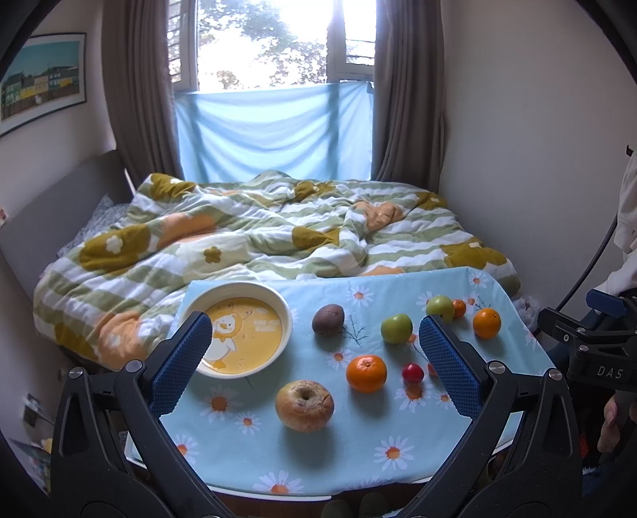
Prompt: The point at (267, 231) vs the point at (159, 113), which is nearer the lens?
(A) the point at (267, 231)
(B) the point at (159, 113)
Response: (A)

Prompt: Tell me the distance from the viewpoint to the point at (464, 177).
(A) 1111 millimeters
(B) 1632 millimeters
Response: (A)

Prompt: Which is nearer to us in this shot, the point at (188, 400) or the point at (276, 51)?
(A) the point at (188, 400)
(B) the point at (276, 51)
Response: (A)

Prompt: Find the depth of the point at (374, 381).
(A) 279 millimeters
(B) 613 millimeters
Response: (A)

